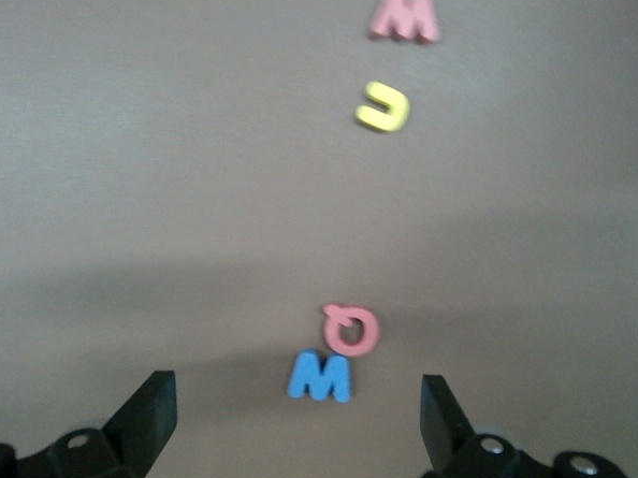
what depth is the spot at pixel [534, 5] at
9 in.
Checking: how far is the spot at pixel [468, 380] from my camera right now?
11 in.
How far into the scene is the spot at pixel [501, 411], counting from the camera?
11 in.
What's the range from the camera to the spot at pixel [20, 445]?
11 in.
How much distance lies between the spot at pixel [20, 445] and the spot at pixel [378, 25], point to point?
14 in.
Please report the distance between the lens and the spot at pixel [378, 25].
9 in.
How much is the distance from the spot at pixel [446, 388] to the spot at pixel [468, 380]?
6 in.
